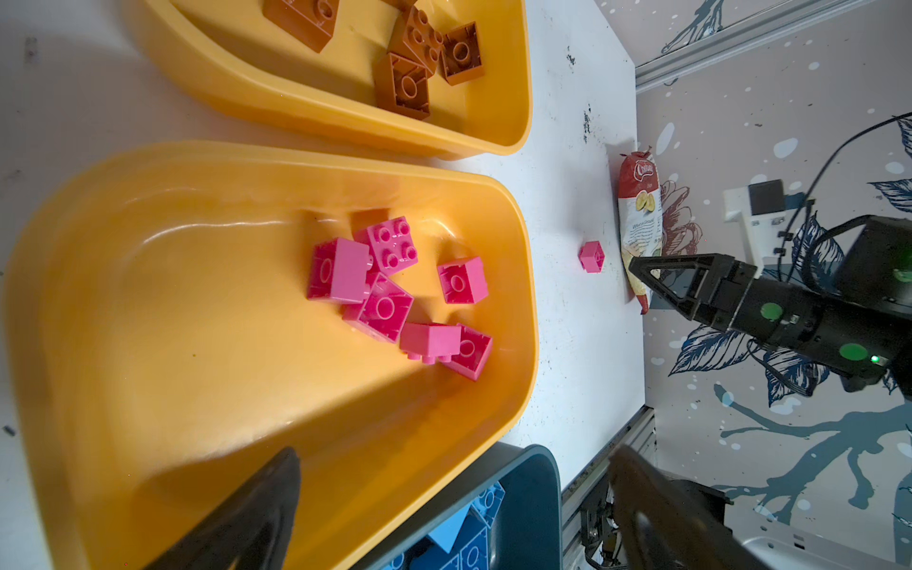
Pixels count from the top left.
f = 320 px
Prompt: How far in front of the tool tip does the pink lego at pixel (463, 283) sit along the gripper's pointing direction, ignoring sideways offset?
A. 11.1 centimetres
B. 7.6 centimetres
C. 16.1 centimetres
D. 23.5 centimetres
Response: C

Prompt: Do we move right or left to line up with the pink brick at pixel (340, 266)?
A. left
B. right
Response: A

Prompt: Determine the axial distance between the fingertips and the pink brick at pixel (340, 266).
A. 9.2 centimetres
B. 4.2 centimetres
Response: A

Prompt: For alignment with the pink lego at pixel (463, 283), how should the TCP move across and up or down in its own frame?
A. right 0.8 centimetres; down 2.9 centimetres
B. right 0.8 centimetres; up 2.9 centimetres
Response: A

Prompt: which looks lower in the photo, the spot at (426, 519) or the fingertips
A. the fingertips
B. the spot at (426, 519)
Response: B

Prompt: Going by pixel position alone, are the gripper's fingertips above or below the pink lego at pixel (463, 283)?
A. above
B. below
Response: B

